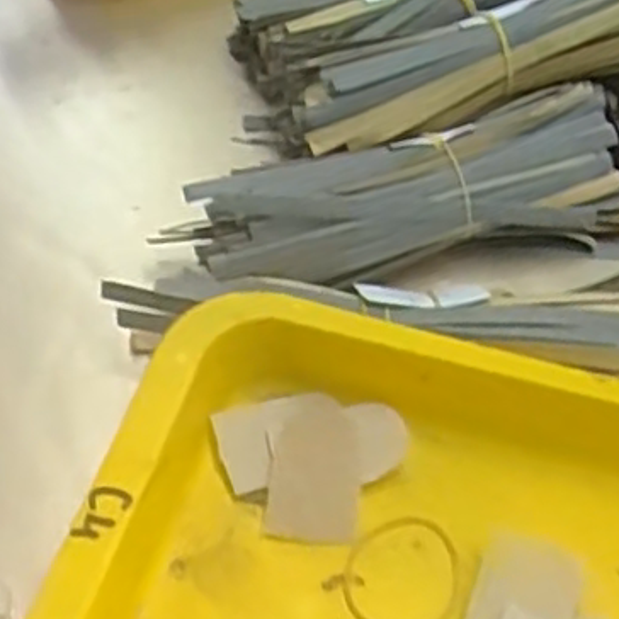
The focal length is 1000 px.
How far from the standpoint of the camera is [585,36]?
43.7cm

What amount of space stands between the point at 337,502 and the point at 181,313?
0.298 feet

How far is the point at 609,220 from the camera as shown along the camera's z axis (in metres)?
0.438

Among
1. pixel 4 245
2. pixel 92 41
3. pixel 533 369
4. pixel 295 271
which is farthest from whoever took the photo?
pixel 92 41

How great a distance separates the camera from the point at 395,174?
0.416 metres

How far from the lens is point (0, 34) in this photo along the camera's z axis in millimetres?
535

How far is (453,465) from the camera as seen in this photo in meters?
0.377

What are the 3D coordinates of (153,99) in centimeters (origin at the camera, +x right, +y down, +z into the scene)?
(-7.8, -10.5, 50.4)

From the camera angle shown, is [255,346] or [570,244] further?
[570,244]

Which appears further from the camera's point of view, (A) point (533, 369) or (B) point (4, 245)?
(B) point (4, 245)

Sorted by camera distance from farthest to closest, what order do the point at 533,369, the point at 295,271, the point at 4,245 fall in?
1. the point at 4,245
2. the point at 295,271
3. the point at 533,369

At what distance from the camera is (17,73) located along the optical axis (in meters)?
0.518

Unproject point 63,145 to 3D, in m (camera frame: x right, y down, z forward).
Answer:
(-0.116, -0.078, 0.478)

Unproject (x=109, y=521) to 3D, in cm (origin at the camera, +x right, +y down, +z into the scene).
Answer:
(-6.3, 6.7, 32.5)

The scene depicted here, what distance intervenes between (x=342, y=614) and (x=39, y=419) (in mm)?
139

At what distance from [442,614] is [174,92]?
28.9 centimetres

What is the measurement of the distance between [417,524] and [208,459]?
80mm

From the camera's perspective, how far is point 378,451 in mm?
373

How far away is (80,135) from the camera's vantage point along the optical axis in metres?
0.485

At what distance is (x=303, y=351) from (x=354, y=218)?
6.0 centimetres

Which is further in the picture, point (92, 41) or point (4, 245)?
point (92, 41)

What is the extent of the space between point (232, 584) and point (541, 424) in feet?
0.413

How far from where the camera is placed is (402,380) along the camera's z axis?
380mm
